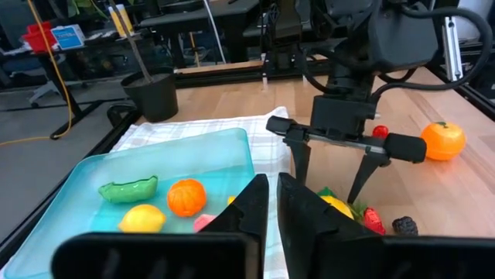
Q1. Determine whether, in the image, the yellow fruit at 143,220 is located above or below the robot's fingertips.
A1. The yellow fruit at 143,220 appears below the robot's fingertips in the image.

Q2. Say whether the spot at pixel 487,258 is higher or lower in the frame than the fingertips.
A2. The spot at pixel 487,258 is lower in the frame.

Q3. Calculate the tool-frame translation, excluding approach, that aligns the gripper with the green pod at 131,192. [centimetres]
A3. Move 18.2 cm left and 13.6 cm down.

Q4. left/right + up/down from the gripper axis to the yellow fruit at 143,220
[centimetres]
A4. Go 13.9 cm left and 13.5 cm down.

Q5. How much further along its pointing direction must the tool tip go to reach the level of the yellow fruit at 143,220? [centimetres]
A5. Close to 15.3 cm.

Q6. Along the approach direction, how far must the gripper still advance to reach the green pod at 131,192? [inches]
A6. 8.6 in or so.

